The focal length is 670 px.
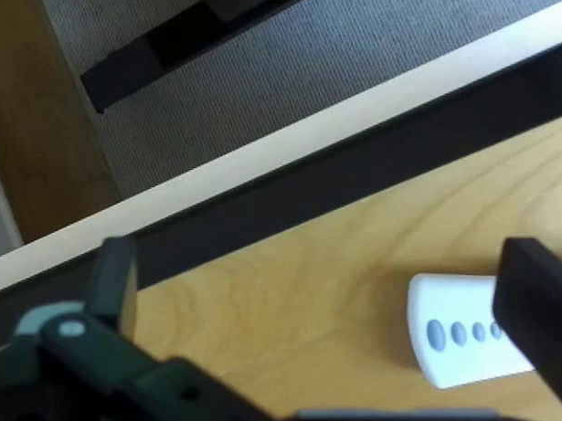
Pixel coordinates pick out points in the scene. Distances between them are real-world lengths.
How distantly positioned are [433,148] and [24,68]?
0.993 metres

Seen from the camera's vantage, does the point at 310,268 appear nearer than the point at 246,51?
Yes

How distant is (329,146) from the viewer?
0.461 m

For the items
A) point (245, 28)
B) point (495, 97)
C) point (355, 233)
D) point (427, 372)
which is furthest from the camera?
point (245, 28)

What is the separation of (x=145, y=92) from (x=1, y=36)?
0.320 meters

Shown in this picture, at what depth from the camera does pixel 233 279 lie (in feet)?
1.354

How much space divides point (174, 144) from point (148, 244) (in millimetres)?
730

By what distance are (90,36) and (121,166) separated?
25.0 cm

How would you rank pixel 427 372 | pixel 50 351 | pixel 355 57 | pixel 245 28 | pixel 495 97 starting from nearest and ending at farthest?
pixel 50 351, pixel 427 372, pixel 495 97, pixel 245 28, pixel 355 57

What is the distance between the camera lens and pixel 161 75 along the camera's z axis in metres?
1.082

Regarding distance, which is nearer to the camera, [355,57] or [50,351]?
[50,351]

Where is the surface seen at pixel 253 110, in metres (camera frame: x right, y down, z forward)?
(-0.049, -0.173, 1.167)

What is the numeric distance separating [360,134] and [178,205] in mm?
133

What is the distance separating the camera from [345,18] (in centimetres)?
114.7

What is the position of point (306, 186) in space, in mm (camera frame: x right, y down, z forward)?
(16, -16, 465)

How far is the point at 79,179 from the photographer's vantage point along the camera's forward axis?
4.000 feet

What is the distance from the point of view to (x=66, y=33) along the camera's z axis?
121.0 centimetres

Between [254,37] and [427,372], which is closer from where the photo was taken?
[427,372]

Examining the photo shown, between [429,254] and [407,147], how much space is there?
8.8 centimetres

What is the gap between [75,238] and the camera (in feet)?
1.559

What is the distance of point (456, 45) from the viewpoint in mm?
1139

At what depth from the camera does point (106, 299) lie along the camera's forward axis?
12.5cm

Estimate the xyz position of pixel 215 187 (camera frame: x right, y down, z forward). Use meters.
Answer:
(-0.046, -0.016, 0.465)
